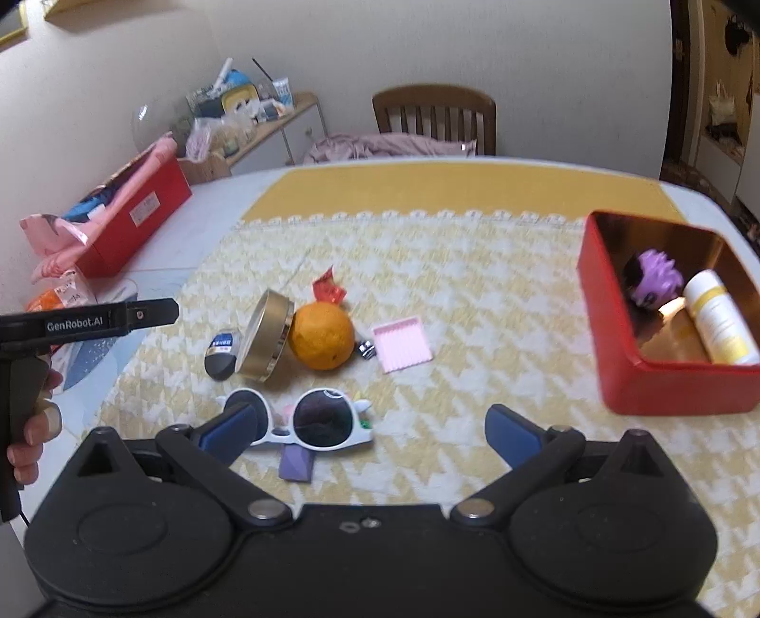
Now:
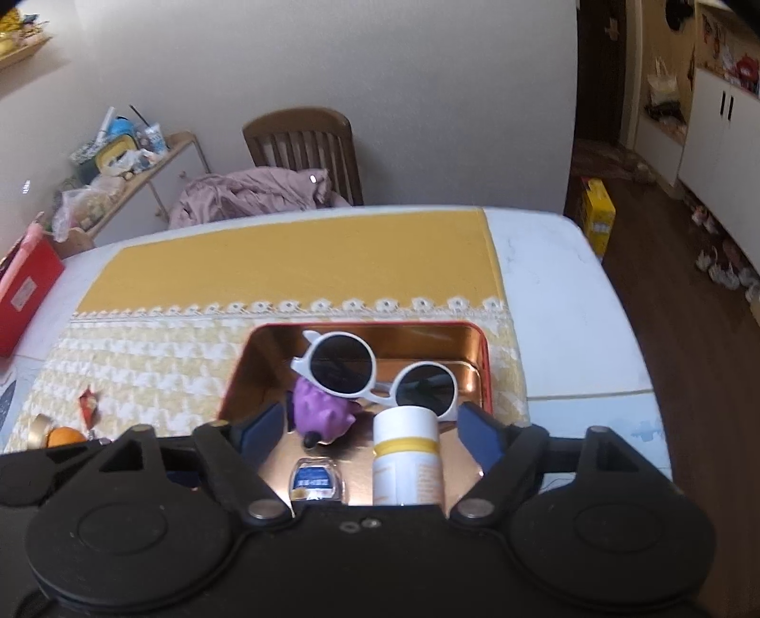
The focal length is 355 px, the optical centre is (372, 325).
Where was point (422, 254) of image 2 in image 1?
[635, 202]
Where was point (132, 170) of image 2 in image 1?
[256, 118]
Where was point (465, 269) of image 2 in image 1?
[667, 216]
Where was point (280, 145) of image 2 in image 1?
[409, 119]
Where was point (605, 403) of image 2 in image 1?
out of view
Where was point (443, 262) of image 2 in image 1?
[652, 209]
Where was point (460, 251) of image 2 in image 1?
[658, 205]
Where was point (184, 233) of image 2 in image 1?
[380, 161]
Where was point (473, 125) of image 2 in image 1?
[586, 124]
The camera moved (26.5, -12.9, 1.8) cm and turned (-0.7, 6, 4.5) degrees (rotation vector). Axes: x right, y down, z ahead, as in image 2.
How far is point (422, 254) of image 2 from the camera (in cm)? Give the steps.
Same point in image 1: (635, 202)
Lens distortion: too large to triangulate
Depth: about 39.9 cm
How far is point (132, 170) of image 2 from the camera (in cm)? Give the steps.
Same point in image 1: (256, 118)
Lens distortion: too large to triangulate
Depth: about 88.0 cm
